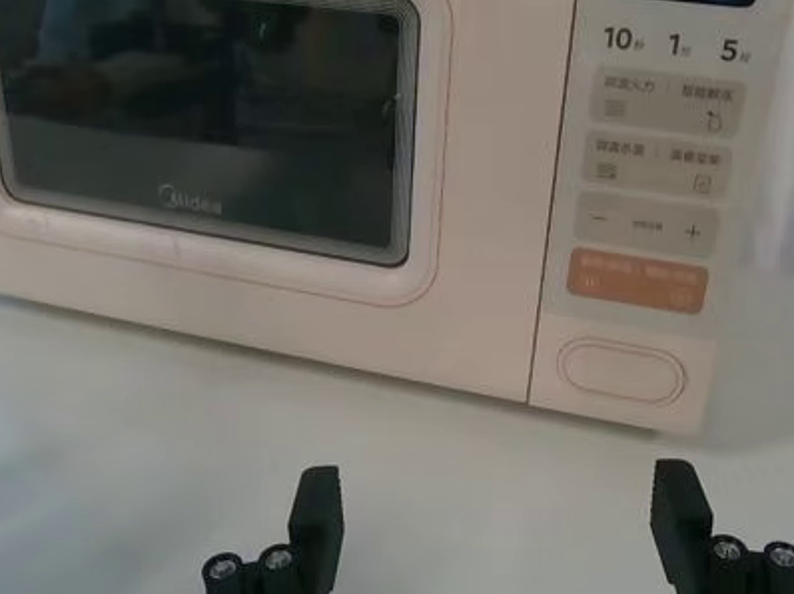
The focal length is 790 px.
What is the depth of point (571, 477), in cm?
35.3
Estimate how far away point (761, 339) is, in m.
0.481
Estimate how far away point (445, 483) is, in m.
0.344
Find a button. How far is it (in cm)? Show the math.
Pixel: (609, 369)
Endpoints: (558, 359), (682, 382)
Apparent span = √((682 − 558)² + (382 − 359)²) = 126 px
True span ≈ 5.6 cm
Distance from the camera = focal length × true span / apparent span = 790 × 5.6 / 126 = 35.1 cm
